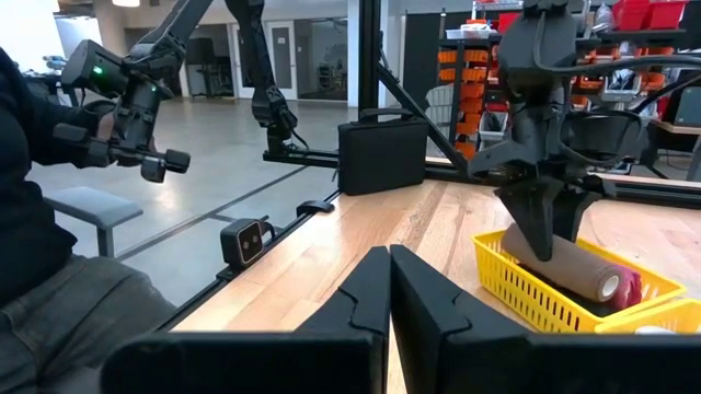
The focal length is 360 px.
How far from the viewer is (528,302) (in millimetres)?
348

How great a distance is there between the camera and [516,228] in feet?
1.251

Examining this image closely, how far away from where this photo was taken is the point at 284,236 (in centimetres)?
52.8

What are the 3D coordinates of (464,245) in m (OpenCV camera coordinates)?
(0.162, 0.068, 0.507)

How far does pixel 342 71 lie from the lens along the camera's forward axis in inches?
185.56

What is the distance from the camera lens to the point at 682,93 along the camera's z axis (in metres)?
1.781

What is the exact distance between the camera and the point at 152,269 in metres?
1.771

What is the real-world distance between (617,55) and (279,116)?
1.894m

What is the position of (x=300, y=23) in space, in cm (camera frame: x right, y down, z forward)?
(-66.9, -228.2, 460.8)

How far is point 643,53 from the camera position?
1782 mm

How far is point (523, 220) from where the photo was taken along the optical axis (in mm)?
350

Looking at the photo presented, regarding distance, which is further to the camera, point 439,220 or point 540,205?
point 439,220

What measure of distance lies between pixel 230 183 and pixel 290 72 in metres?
2.525

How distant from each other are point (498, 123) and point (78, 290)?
2.413 meters

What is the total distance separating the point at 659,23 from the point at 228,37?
4.515 m

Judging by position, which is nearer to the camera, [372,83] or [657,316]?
[657,316]

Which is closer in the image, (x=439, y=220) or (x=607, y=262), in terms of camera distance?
(x=607, y=262)
